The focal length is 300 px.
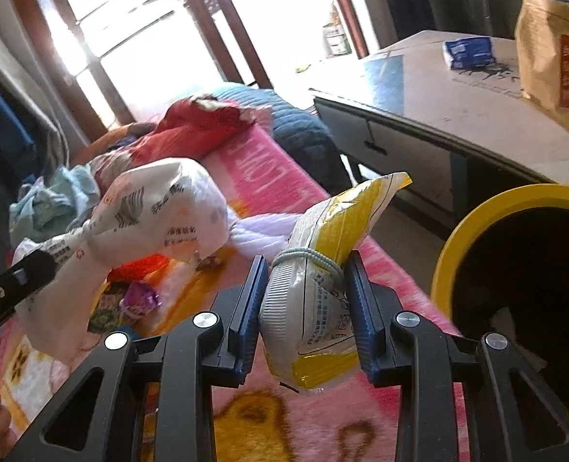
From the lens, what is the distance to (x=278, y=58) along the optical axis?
2.389 m

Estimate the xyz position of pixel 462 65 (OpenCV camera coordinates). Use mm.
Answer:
(514, -466, 651)

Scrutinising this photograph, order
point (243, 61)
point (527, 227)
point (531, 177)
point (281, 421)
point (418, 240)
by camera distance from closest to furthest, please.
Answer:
point (281, 421) < point (527, 227) < point (531, 177) < point (418, 240) < point (243, 61)

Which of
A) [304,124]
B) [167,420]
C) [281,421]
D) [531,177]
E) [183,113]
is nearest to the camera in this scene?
[167,420]

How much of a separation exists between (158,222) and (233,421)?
0.160 m

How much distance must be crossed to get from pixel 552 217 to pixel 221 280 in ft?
1.265

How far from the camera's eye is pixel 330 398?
18.1 cm

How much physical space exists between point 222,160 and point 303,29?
102.47 inches

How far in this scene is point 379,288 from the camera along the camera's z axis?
97mm

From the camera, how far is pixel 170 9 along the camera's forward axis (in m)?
1.180

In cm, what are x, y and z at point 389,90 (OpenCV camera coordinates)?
(29.4, -38.8, 73.2)

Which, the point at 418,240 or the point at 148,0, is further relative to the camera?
the point at 148,0

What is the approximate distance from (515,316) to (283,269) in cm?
45.7

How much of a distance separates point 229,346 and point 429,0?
84.61 inches

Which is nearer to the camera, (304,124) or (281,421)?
(281,421)

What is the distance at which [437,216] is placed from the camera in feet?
2.538

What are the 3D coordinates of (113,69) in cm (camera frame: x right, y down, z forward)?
(-93.9, -82.4, 123.1)

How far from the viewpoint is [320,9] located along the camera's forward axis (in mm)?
2250

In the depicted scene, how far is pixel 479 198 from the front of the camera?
1.759ft

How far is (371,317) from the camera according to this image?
8.2 centimetres

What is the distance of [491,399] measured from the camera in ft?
0.161

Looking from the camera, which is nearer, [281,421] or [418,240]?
[281,421]

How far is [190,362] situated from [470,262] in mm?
305
